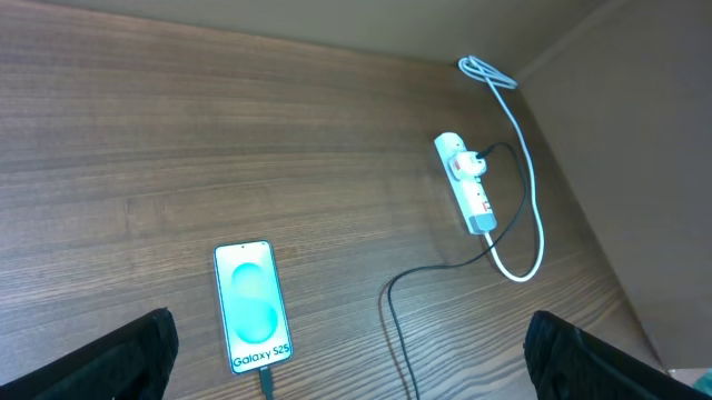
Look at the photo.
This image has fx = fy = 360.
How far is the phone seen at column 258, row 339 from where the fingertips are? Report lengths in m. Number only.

0.357

